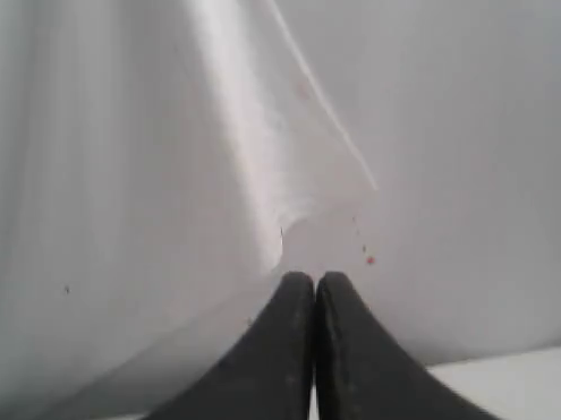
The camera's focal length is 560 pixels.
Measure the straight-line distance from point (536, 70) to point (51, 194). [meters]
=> 0.563 m
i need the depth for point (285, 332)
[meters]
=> 0.089 m
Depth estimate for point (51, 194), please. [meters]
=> 0.682 m
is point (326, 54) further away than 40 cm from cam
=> Yes
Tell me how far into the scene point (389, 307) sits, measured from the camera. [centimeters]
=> 72.0 cm
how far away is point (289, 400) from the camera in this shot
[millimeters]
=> 69 mm
